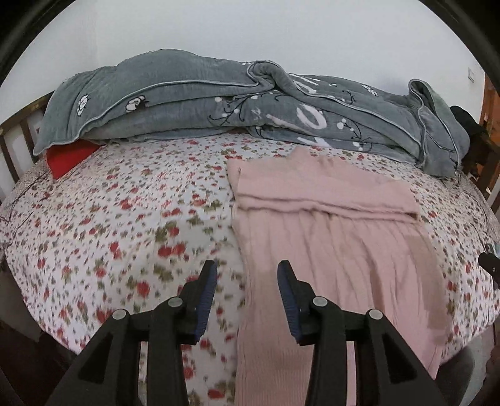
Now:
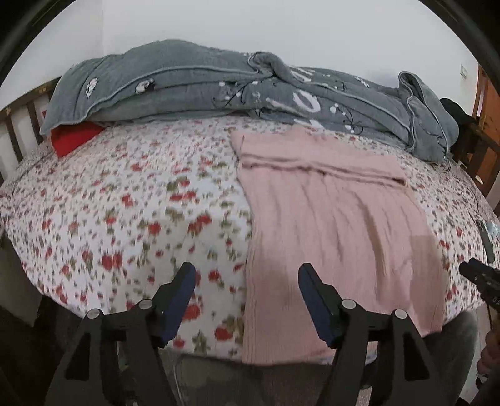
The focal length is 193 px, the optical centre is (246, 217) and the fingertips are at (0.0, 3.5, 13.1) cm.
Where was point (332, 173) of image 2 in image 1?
[338, 213]
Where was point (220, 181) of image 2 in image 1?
[212, 230]
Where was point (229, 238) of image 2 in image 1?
[220, 306]
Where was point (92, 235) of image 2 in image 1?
[84, 285]
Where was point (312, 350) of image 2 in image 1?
out of view
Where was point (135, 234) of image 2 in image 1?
[125, 292]
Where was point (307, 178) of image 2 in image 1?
[310, 223]
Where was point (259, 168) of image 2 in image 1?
[257, 212]
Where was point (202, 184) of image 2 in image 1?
[192, 234]
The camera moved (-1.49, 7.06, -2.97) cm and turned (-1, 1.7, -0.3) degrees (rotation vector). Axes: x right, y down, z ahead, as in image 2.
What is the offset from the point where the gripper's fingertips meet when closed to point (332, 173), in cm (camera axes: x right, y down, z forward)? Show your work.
Same point in image 1: (338, 213)
Lens distortion: too large to triangulate
Estimated depth ≈ 31.7 cm
Right of the camera ≈ 15.4 cm
Down from the camera ≈ -7.9 cm
From the fingertips = (right, down, depth) - fingertips = (15.4, -7.9, 31.7) - (0.0, 3.5, 13.1) = (15.4, -11.4, 18.6) cm
If I closed now, would that point be between the fingertips? no
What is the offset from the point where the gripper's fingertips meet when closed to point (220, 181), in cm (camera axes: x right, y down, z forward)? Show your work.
Same point in image 1: (212, 230)
Lens distortion: small
Corrected for the turn = (212, 230) rotated by (1, -1.7, 0.3) degrees = (206, 226)
Disparity in y = 226 - 181 = 45 px
Pixels from centre = 226 - 217 = 9 px
Depth = (focal length × move down - pixels from centre × move ahead) / disparity = (193 × 7.06 - 9 × (-2.97)) / 45 = (1362.58 - (-26.73)) / 45 = 1389.31 / 45 = 30.9 cm
Right of the camera = (x - centre x) × depth / focal length = (220 - 246) × 30.9 / 193 = -4.2 cm
Down from the camera = (y - centre y) × depth / focal length = (181 - 217) × 30.9 / 193 = -5.8 cm
From the fingertips = (right, down, depth) - fingertips = (-4.2, -5.8, 30.9) - (0.0, 3.5, 13.1) = (-4.2, -9.3, 17.8) cm
If I closed now, would that point be between the fingertips? no
